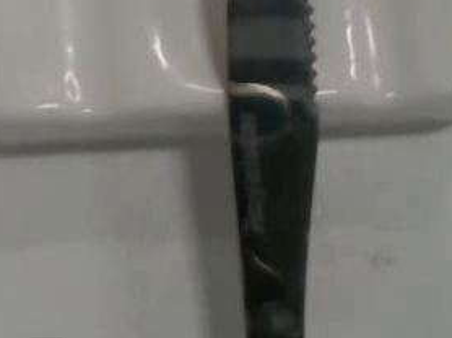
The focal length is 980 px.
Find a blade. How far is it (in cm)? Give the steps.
Pixel: (273, 117)
Opposite edges: (234, 170), (314, 168)
Size in the image = √((314 − 234)² + (170 − 168)²) = 80 px
Actual size ≈ 1.6 cm
Distance = focal length × actual size ÷ size in the image = 980 × 1.6 ÷ 80 = 19.6 cm
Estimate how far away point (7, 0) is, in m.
0.20
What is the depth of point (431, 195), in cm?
21.3
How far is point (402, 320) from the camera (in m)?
0.21
